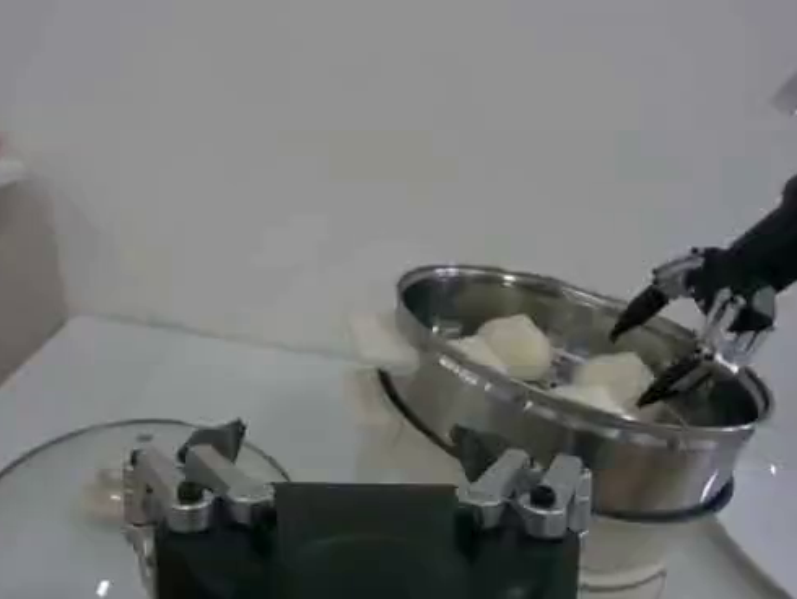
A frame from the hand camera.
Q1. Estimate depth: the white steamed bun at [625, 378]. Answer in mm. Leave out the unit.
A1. 454

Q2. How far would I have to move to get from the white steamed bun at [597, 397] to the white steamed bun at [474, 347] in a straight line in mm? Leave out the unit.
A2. 100

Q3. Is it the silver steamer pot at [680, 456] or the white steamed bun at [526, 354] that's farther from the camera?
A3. white steamed bun

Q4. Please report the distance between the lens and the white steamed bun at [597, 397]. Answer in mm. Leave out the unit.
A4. 392

